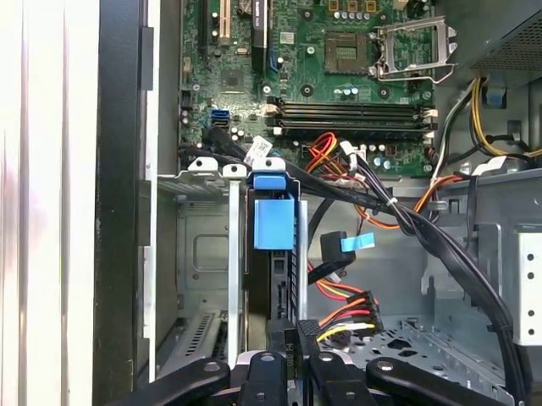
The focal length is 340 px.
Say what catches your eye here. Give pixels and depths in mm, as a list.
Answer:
- disk (276, 224): 176 mm

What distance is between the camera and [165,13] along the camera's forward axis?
0.26 meters

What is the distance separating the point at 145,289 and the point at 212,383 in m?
0.08

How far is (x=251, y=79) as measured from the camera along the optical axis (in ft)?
1.05

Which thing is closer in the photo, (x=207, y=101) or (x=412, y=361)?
(x=412, y=361)

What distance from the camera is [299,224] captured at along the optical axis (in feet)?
0.61

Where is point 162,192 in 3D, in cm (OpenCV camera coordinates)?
(-8.3, -1.1, 26.2)

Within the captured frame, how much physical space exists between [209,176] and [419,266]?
0.829 ft

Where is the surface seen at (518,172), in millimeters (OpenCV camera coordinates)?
(161, -22, 215)

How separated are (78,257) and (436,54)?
396 millimetres

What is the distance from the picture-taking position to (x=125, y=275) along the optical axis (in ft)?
0.51

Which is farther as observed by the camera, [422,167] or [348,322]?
[422,167]

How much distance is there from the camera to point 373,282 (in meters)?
0.34

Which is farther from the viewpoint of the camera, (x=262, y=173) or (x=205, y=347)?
(x=205, y=347)

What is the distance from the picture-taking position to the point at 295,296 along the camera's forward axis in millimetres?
186

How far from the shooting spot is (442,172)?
0.33 meters

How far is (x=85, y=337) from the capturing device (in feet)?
1.07

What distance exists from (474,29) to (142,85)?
27.7cm
